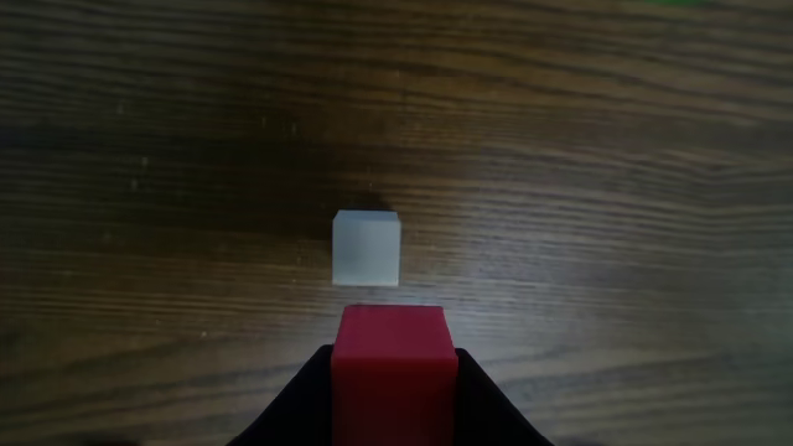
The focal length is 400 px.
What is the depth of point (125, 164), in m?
0.17
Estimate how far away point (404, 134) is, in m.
0.17
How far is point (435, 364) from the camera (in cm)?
8.2
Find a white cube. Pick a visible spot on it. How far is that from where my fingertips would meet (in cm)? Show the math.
Where the fingertips would meet: pixel (388, 372), depth ≈ 9.6 cm
White cube: pixel (367, 229), depth ≈ 15.0 cm
Ahead = object depth - fingertip depth = 15.0 - 9.6 = 5.4 cm
Right of the fingertips ≈ -0.8 cm
Down from the fingertips ≈ -3.4 cm
Total distance = √(ahead² + right² + down²) = √(5.4² + (-0.8)² + (-3.4)²) = 6.4 cm
